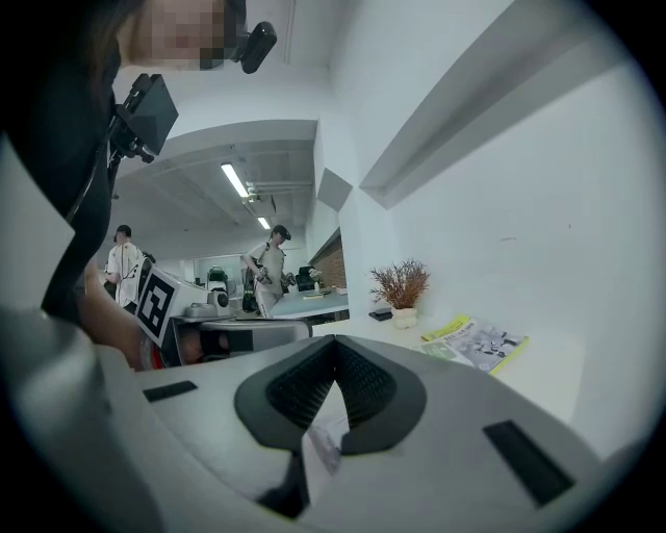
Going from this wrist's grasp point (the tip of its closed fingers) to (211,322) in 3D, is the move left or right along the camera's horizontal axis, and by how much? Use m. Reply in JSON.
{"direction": "left", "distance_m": 0.112}

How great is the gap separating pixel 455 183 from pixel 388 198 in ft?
1.434

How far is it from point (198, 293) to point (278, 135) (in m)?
1.482

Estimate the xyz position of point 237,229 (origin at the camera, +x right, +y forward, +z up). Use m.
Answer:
(-3.121, 4.573, 1.094)

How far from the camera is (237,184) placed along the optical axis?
2.740m

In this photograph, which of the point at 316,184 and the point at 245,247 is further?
the point at 245,247

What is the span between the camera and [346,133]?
0.879 meters

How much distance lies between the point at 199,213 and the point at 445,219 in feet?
18.675

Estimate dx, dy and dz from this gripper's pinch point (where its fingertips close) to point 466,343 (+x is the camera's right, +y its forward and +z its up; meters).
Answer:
(0.368, 0.225, -0.165)

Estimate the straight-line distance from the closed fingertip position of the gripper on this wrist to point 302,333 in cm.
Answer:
4.6

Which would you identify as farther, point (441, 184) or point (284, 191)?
point (284, 191)

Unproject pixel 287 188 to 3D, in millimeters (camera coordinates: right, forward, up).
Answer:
(-1053, 3276, 1672)

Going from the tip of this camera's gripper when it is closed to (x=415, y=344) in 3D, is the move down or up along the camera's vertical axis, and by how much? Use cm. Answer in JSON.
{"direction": "down", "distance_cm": 19.6}

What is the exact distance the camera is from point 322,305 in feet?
4.425

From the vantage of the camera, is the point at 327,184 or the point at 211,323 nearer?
the point at 211,323

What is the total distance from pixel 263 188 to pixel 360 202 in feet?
10.214

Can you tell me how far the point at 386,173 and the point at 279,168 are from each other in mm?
2927

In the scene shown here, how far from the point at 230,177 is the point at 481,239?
11.630 feet

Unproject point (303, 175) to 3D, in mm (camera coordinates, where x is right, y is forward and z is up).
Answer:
(-684, 3156, 1922)

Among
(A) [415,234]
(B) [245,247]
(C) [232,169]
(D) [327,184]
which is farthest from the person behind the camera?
(B) [245,247]

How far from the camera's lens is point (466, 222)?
420 millimetres

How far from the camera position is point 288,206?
4.388 meters

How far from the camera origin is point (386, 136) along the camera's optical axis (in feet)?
1.700

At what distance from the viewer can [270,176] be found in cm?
303.4

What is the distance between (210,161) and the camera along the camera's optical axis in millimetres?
2198

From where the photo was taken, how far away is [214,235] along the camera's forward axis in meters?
4.297

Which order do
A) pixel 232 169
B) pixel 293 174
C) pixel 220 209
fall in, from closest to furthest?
pixel 232 169
pixel 293 174
pixel 220 209
